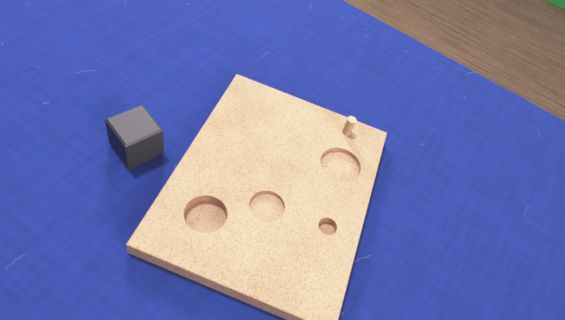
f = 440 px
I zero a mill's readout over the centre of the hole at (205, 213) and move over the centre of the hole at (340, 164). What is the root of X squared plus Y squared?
about 4.3 inches
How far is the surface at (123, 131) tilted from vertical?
about 90°
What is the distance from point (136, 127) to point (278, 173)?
about 4.0 inches
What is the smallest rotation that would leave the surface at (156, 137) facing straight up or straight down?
about 89°
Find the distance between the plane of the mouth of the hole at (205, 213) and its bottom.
about 0.3 inches
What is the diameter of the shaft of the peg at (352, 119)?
about 0.3 inches
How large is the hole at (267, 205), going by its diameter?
about 1.0 inches
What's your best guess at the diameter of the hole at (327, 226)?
about 0.5 inches
